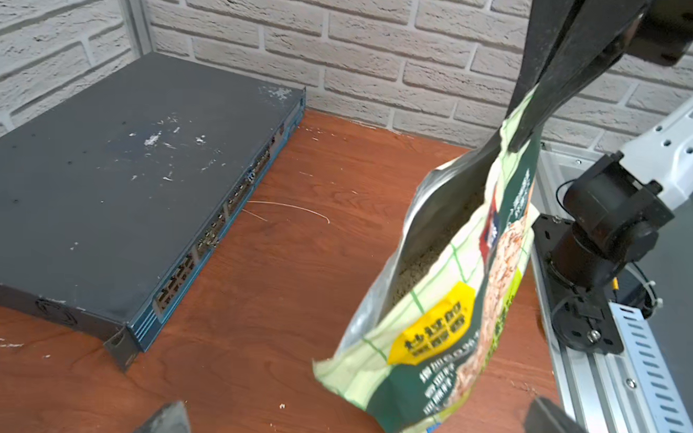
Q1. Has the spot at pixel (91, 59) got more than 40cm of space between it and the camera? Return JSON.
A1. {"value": true}

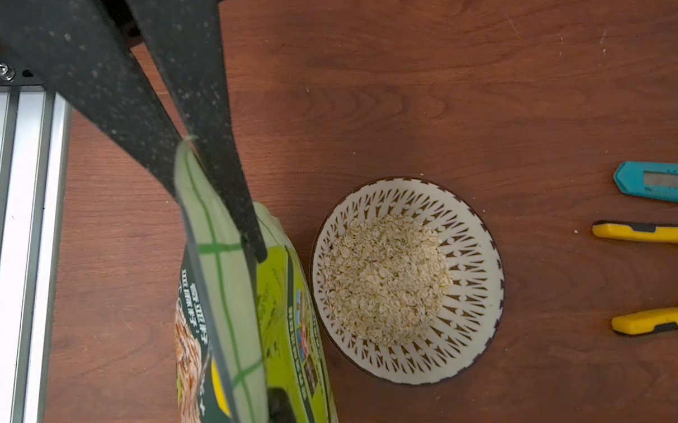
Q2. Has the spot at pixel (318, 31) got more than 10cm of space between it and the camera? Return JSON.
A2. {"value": true}

